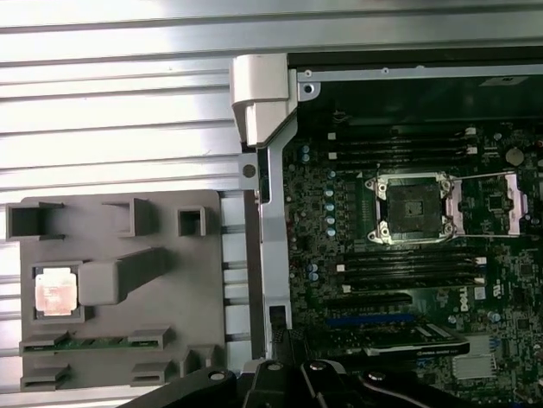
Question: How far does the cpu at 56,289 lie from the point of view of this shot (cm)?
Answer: 35.0 centimetres

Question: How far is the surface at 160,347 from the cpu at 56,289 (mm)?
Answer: 125 millimetres

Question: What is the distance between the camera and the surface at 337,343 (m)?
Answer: 0.301 metres

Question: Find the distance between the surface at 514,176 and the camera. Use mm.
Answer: 313 millimetres

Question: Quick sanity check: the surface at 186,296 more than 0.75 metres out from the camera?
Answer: no

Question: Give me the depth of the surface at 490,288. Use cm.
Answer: 36.7 centimetres

